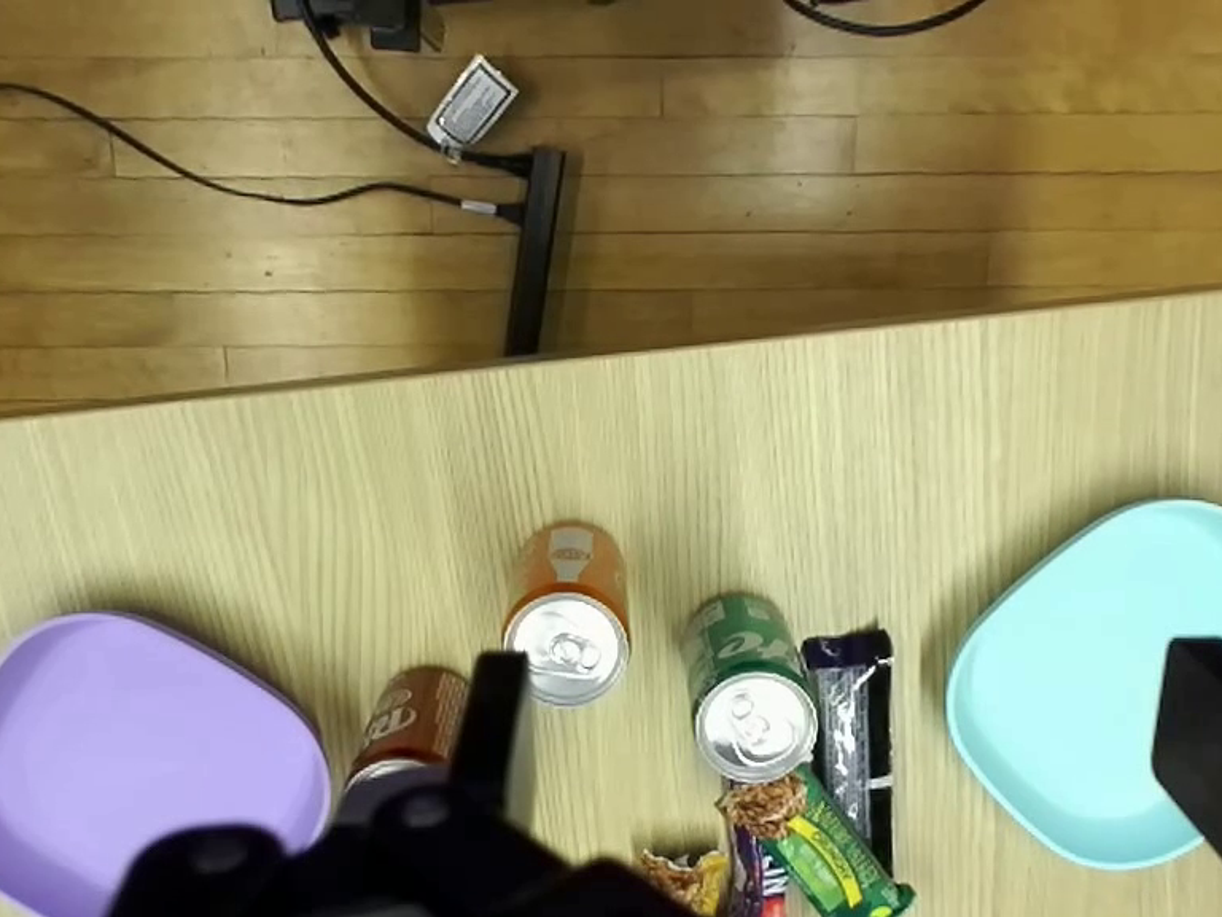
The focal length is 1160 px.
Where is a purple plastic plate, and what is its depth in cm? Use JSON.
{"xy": [126, 742], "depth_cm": 62.0}
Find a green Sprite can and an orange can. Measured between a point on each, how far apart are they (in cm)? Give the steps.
Green Sprite can: at (748, 682), depth ≈ 51.0 cm
Orange can: at (564, 626), depth ≈ 50.1 cm
Difference in the image plane ≈ 8.4 cm
Depth difference = 51.0 - 50.1 = 0.9 cm
Distance = √(difference in the image plane² + depth difference²) = √(8.4² + 0.9²) = 8.4 cm
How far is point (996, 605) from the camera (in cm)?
58.5
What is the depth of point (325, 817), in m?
0.609
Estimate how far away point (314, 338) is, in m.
1.280
